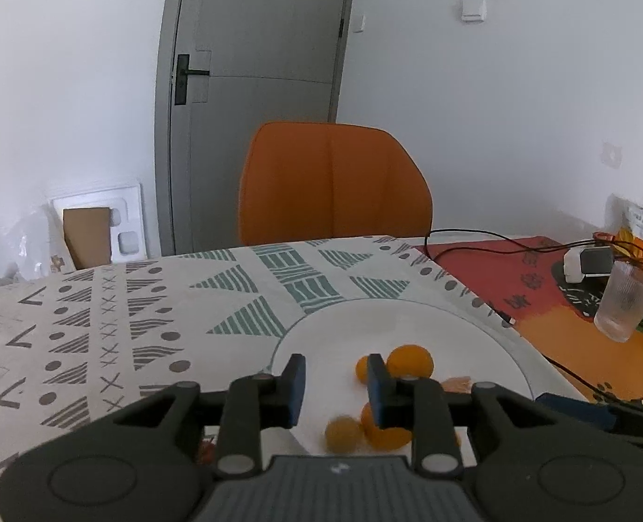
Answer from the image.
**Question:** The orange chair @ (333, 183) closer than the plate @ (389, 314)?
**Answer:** no

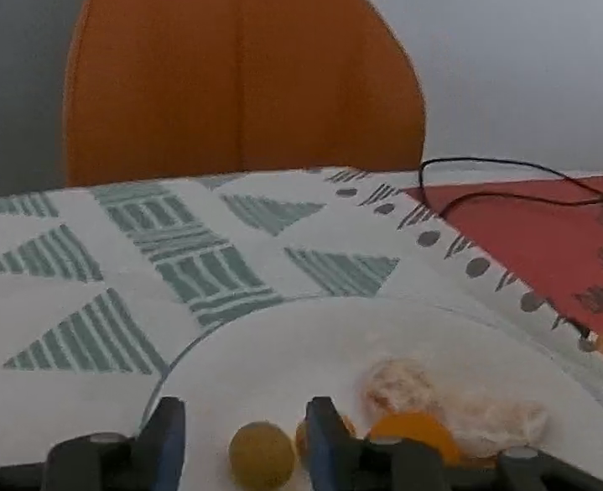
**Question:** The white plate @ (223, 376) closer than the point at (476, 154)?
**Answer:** yes

